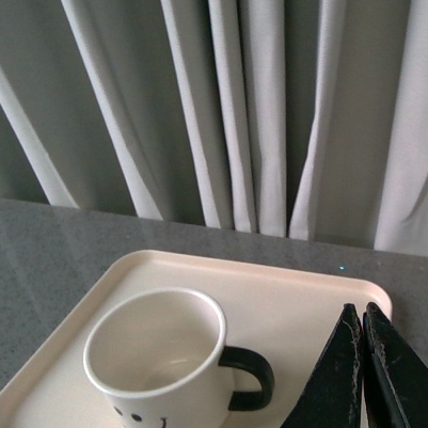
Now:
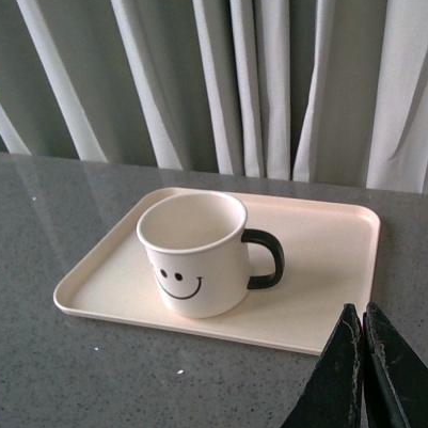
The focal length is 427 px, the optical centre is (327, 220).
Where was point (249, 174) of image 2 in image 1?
[239, 228]
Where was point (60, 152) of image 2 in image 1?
[26, 193]
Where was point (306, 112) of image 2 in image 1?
[305, 167]
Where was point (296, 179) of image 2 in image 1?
[293, 237]
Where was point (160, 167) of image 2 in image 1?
[138, 215]
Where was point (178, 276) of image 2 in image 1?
[136, 417]
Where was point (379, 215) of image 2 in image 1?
[389, 292]
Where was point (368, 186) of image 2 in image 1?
[377, 247]
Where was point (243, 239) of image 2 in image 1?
[222, 363]
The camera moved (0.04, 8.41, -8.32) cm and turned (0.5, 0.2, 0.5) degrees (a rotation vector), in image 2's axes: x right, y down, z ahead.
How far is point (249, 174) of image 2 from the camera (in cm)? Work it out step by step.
Same point in image 1: (239, 228)
Lens distortion: small
Without the rotation = (239, 228) rotated by (-0.5, -0.2, -0.5) degrees = (238, 233)
Disparity in y = 233 - 174 = 59 px
Pixels from centre = 233 - 220 = 13 px
Depth = (focal length · move down - pixels from centre · move ahead) / disparity = (427 · 8.41 - 13 · (-8.32)) / 59 = (3591.07 - (-108.16)) / 59 = 3699.23 / 59 = 62.7 cm
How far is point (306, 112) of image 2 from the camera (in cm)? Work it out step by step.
Same point in image 1: (305, 167)
Lens distortion: small
Without the rotation = (305, 167) rotated by (-0.5, -0.2, -0.5) degrees = (303, 171)
Disparity in y = 171 - 112 = 59 px
Pixels from centre = 171 - 220 = -49 px
Depth = (focal length · move down - pixels from centre · move ahead) / disparity = (427 · 8.41 - (-49) · (-8.32)) / 59 = (3591.07 - 407.68) / 59 = 3183.39 / 59 = 54.0 cm
